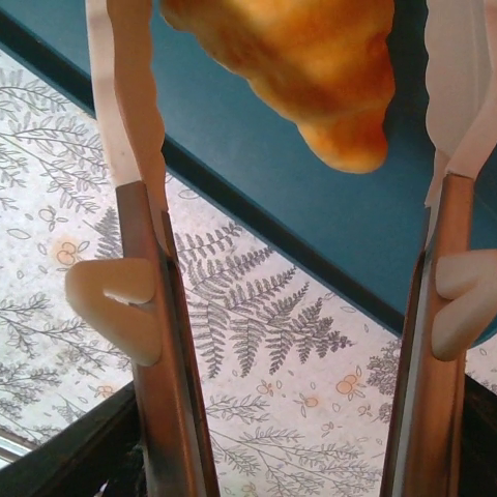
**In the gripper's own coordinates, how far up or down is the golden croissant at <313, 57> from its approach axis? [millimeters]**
Go 70 millimeters up.

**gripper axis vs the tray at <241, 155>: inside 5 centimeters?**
Yes.

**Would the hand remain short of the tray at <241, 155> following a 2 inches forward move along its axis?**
Yes.

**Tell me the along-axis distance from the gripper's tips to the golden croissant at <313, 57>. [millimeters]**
Looks like 72 millimeters.

